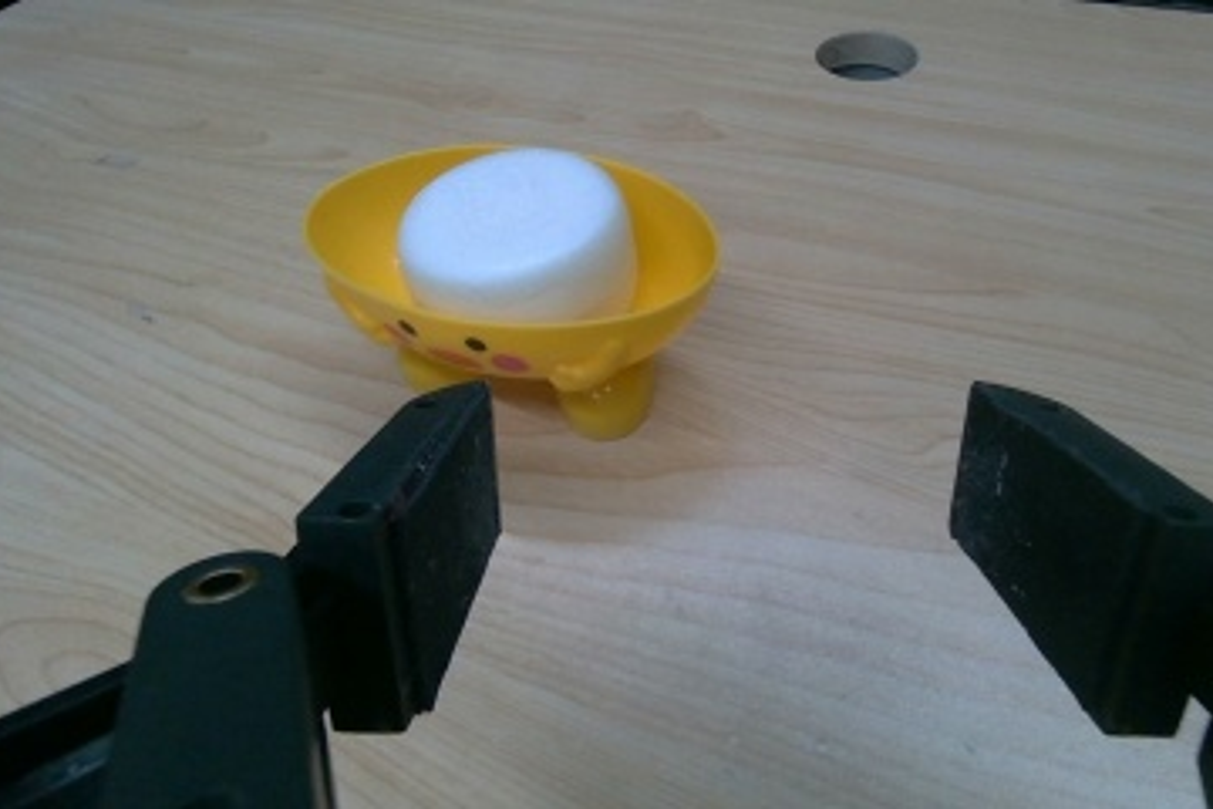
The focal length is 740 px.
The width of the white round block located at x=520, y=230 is 63 millimeters.
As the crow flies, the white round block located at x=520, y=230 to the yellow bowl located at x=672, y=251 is 46 millimeters.
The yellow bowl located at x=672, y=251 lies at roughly 214 millimeters from the camera.
